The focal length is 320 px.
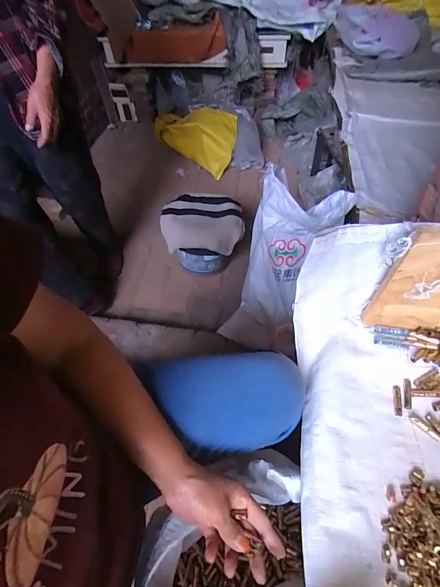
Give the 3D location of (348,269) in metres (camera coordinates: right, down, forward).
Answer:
(0.193, -0.037, 0.476)

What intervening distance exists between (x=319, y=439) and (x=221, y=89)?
1.759 metres

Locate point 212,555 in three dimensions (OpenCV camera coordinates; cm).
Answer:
(-0.8, 29.5, 35.7)

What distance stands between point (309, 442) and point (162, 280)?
1061 mm

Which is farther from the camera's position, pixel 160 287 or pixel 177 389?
pixel 160 287

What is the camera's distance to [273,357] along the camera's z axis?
46.0cm

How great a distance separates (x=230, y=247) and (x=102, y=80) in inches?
43.07

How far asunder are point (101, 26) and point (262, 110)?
87.9 centimetres

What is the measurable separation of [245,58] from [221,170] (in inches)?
19.37

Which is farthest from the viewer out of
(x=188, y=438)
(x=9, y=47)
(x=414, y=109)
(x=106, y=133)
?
(x=106, y=133)

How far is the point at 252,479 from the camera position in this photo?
43.1 cm

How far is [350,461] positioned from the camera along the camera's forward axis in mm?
406

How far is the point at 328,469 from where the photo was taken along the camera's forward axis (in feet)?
1.293

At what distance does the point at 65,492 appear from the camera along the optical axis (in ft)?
0.825

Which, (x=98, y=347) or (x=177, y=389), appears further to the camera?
(x=177, y=389)

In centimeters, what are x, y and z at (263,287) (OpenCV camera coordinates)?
(14.7, -2.1, 107.4)

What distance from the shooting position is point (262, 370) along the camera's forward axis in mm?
427

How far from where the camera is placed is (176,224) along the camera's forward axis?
1.171m

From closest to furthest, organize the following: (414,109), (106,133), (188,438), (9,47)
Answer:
(188,438)
(9,47)
(414,109)
(106,133)

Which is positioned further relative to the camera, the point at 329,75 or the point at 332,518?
the point at 329,75

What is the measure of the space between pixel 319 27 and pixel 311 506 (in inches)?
73.08

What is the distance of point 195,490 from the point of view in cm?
36.1

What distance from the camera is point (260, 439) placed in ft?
1.421
